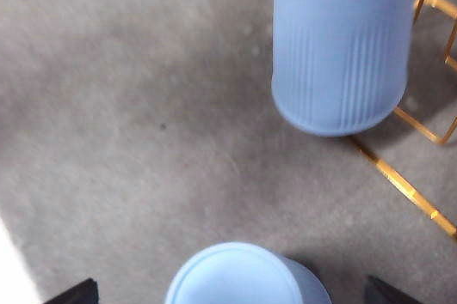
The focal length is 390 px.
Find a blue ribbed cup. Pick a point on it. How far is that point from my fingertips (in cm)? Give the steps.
Where the fingertips would meet: at (233, 290), depth ≈ 12.3 cm
Blue ribbed cup: at (341, 44), depth ≈ 17.0 cm
Ahead = object depth − fingertip depth = 17.0 − 12.3 = 4.7 cm
Right of the fingertips ≈ 4.7 cm
Down from the fingertips ≈ -9.6 cm
Straight-line distance = √(ahead² + right² + down²) = √(4.7² + 4.7² + (-9.6)²) = 11.7 cm
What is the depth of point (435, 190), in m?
0.252
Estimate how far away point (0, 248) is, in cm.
31.2
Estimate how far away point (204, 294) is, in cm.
15.5
